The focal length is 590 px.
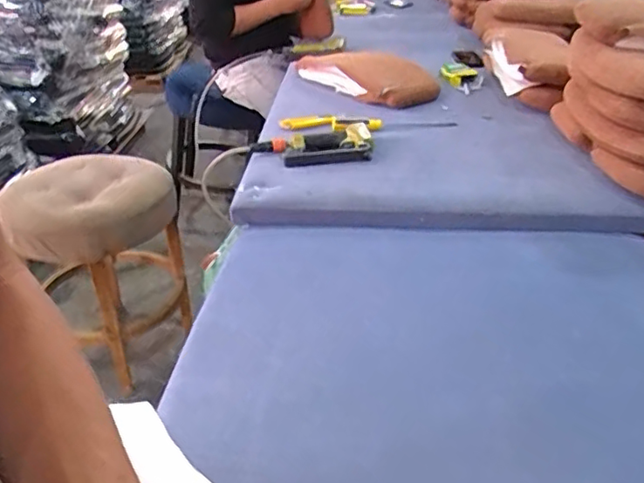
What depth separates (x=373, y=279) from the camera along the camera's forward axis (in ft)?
3.096

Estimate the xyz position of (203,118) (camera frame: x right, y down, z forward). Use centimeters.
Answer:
(-47.5, -49.6, 235.0)

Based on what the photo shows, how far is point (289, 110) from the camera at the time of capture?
1.712 meters

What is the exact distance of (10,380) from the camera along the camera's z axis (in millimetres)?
321

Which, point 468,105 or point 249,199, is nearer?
point 249,199

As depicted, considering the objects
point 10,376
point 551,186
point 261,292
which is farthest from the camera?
point 551,186

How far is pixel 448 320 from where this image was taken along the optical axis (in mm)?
853

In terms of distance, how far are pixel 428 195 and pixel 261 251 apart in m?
0.338

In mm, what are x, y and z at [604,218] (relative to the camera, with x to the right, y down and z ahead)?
(492, -40, 1020)

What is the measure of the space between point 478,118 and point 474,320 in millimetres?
757

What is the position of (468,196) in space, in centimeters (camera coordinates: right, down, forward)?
(27.5, -8.5, 110.3)

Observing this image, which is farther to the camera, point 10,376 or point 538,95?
point 538,95

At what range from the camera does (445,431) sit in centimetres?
68.0

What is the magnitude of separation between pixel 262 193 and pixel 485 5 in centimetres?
142.9

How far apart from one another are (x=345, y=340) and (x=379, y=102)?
851mm

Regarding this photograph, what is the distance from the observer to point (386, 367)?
78.6cm

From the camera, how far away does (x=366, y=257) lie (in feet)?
3.252

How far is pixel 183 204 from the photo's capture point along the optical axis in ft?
8.495

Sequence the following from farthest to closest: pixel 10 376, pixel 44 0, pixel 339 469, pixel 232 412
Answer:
pixel 44 0
pixel 232 412
pixel 339 469
pixel 10 376

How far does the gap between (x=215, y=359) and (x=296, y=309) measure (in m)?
0.156

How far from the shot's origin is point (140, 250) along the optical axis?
76.72 inches

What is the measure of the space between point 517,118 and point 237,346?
96.5 centimetres

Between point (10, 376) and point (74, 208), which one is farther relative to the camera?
point (74, 208)
